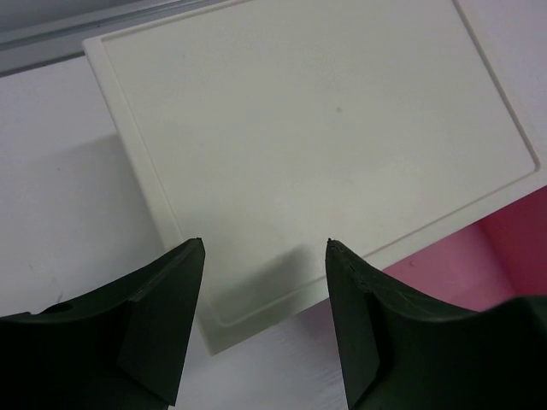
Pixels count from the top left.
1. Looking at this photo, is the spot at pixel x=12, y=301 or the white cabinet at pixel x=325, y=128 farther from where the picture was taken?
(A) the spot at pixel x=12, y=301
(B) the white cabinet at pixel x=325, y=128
(A)
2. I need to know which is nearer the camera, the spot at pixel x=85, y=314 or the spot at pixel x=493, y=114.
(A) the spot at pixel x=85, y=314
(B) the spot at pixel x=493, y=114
(A)
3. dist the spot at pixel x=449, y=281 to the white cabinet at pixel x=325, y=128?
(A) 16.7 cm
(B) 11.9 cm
(A)
